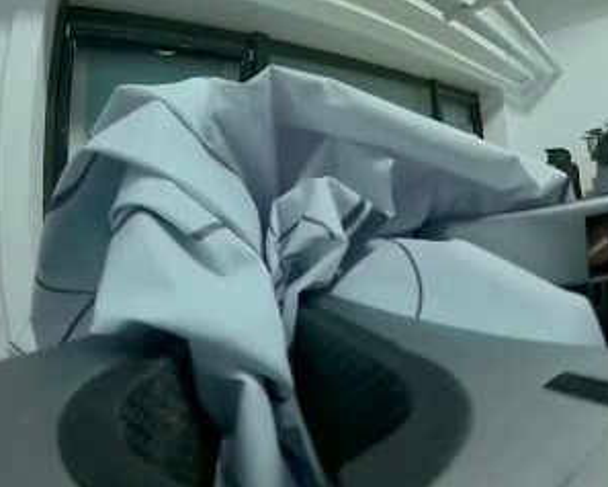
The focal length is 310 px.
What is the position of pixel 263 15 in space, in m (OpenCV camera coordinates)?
(-0.150, -0.939, 1.041)

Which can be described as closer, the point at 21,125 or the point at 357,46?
the point at 21,125

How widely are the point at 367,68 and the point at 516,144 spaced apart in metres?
2.209

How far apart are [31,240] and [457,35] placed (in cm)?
262.2

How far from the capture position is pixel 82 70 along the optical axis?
86.6 cm

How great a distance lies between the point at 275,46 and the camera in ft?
4.349

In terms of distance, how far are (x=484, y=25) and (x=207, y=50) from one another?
6.072 feet

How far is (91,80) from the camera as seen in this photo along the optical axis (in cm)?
89.8

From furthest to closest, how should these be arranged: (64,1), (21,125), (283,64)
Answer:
(283,64) → (64,1) → (21,125)

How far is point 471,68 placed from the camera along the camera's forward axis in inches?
85.79

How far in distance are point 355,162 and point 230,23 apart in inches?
53.90

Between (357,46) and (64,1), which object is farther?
(357,46)

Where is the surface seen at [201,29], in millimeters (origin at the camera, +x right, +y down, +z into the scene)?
(-432, -905, 1060)

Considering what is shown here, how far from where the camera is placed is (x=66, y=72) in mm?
798

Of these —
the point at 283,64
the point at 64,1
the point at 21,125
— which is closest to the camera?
the point at 21,125

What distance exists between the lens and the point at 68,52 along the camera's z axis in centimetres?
77.5

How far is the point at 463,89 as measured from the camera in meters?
2.563

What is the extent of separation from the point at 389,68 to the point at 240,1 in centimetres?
131.8

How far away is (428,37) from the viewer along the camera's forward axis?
1702mm

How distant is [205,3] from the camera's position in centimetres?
89.1

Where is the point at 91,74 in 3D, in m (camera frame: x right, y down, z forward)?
(-0.824, -0.608, 0.891)

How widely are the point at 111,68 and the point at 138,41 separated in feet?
0.511
